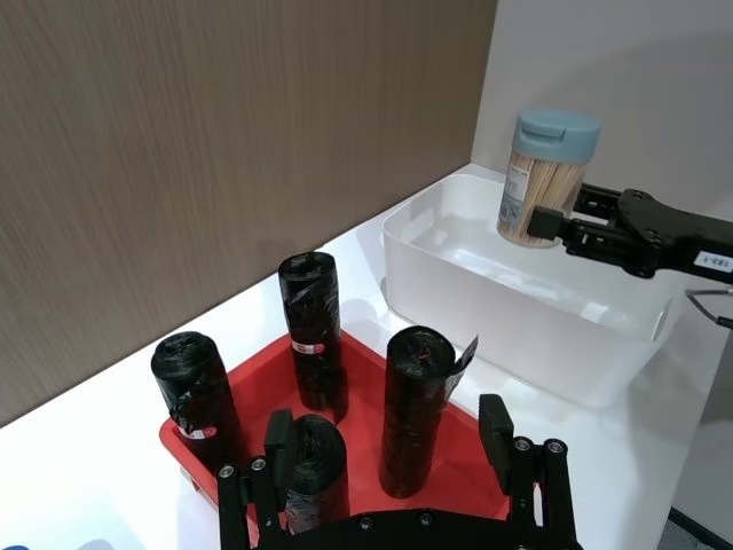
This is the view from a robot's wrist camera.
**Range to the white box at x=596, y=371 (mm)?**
401 mm

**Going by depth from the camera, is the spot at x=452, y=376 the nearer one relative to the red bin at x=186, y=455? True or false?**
true

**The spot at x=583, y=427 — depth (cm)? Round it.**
43 cm

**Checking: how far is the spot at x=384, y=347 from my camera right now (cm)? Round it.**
51 cm

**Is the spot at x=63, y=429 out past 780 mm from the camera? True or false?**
false

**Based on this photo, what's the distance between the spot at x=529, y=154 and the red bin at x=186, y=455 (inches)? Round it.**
12 in

